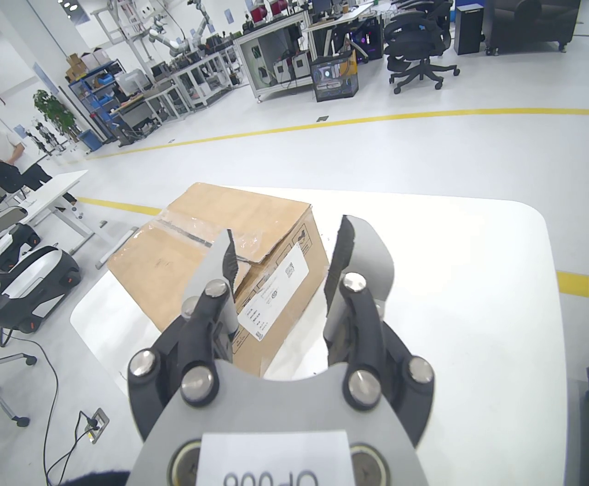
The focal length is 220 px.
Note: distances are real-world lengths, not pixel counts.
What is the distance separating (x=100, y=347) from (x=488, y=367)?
2.358 feet

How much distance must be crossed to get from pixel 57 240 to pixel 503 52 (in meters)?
5.579

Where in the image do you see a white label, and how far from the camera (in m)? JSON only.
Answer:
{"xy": [276, 290], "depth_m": 0.304}

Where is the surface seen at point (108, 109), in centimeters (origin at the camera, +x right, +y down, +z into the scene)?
(-368.4, -275.5, 448.7)

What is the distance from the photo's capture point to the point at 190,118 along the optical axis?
4.140 meters

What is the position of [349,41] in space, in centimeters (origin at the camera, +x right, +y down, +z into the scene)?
(95.6, -280.7, 293.5)

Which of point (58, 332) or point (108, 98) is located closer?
point (58, 332)

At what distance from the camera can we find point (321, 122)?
7.491 feet

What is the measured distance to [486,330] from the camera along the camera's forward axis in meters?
0.277

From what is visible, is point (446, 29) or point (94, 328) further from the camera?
point (446, 29)

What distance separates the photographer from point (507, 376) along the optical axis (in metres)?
0.238

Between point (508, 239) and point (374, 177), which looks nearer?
point (508, 239)

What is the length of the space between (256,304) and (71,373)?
1.673 meters

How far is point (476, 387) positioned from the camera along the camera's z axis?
24.4 centimetres

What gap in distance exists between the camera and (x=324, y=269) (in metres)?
0.412

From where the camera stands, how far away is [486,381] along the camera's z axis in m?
0.243

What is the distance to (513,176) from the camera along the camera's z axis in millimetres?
1144

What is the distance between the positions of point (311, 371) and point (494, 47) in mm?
3825
